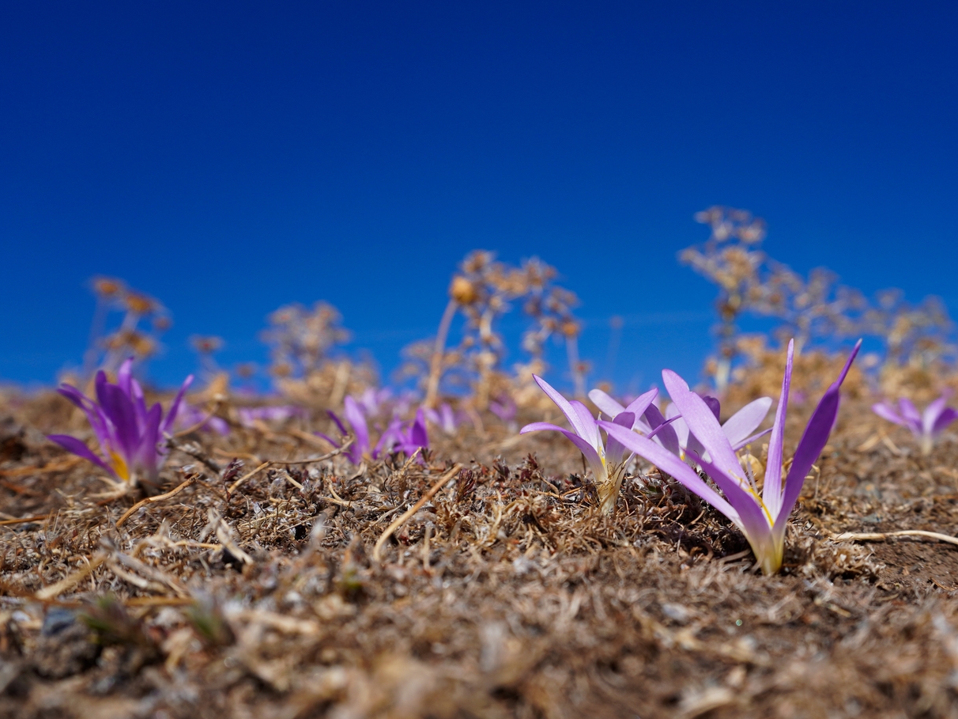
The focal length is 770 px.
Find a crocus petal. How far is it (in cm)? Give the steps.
Pixel: (814, 438)
Edge pixels: (776, 523), (861, 339)
Size in pixels = √((861 − 776)² + (523 − 339)²) = 203 px
True size ≈ 3.5 cm
Distance from the camera = focal length × true size ÷ size in pixels = 770 × 3.5 ÷ 203 = 13.3 cm
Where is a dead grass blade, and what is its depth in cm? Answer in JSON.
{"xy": [920, 533], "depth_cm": 16.8}
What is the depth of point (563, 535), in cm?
14.4
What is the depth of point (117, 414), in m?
0.19
